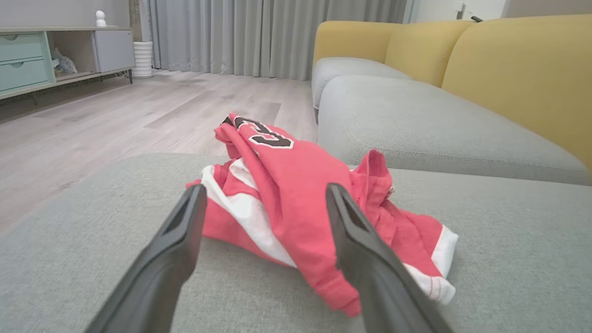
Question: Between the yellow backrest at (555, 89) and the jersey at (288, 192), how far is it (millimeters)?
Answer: About 1022 millimeters

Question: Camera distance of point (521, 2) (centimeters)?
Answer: About 156.0 centimeters

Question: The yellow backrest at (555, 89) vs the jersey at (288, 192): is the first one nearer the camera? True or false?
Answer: False

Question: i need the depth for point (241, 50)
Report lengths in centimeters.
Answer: About 356.0 centimeters

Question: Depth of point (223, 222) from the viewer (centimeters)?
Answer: About 23.3 centimeters

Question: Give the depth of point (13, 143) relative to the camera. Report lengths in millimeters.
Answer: About 1274 millimeters

